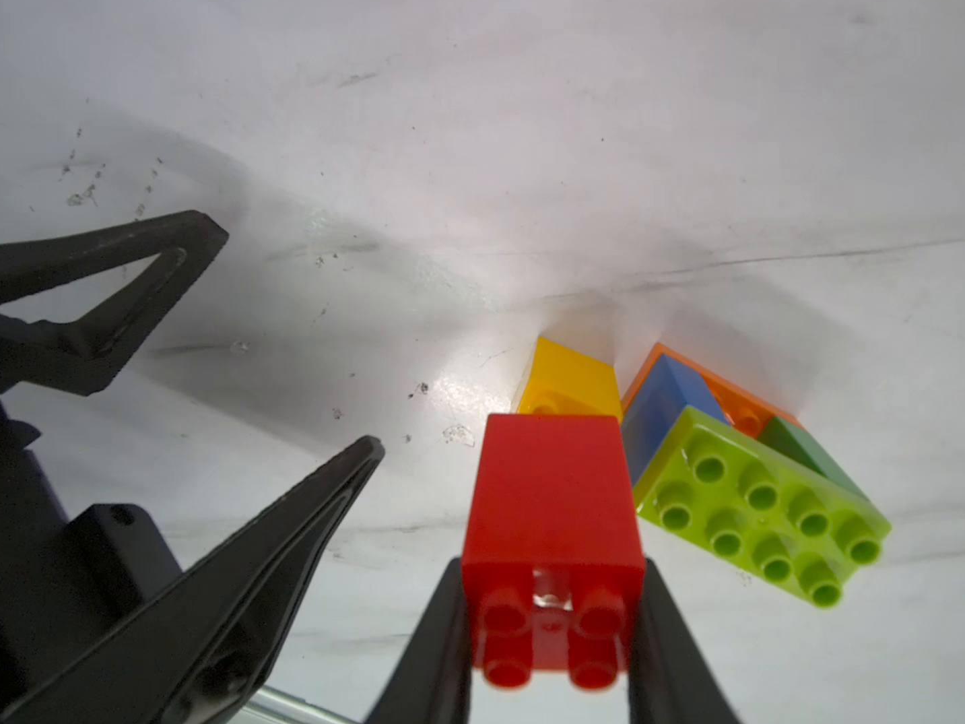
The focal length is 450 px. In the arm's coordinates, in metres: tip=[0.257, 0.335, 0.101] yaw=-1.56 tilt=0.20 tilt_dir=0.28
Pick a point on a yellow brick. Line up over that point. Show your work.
Yellow brick: at (570, 381)
Going straight down, the gripper lands at: (551, 593)
Error right in the image ≈ 0.003 m
Error up in the image ≈ 0.020 m
Image right, in the arm's axes = (cos(yaw), sin(yaw)) = (cos(-1.56), sin(-1.56)) = (0.011, -1.000)
Image up, in the arm's axes = (-sin(yaw), cos(yaw)) = (1.000, 0.011)
Move = error right × image right + error up × image up = 0.003 × (0.011, -1.000) + 0.020 × (1.000, 0.011) = (0.020, -0.003) m
Target = tip + move = (0.257, 0.335) + (0.020, -0.003) = (0.277, 0.332) m
Length of the move = √(0.020² + (-0.003)²) = 0.02022 m
Lined up to begin with (within 0.02 m)? 0.02022 ≥ 0.02, so no
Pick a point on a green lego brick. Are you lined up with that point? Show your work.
Green lego brick: at (722, 491)
Going straight down, the gripper lands at: (551, 593)
Error right in the image ≈ 0.045 m
Error up in the image ≈ 0.004 m
Image right, in the arm's axes = (cos(yaw), sin(yaw)) = (cos(-1.56), sin(-1.56)) = (0.011, -1.000)
Image up, in the arm's axes = (-sin(yaw), cos(yaw)) = (1.000, 0.011)
Move = error right × image right + error up × image up = 0.045 × (0.011, -1.000) + 0.004 × (1.000, 0.011) = (0.004, -0.045) m
Target = tip + move = (0.257, 0.335) + (0.004, -0.045) = (0.261, 0.290) m
Length of the move = √(0.004² + (-0.045)²) = 0.045 m
Lined up (within 0.02 m)? 0.045 ≥ 0.02, so no
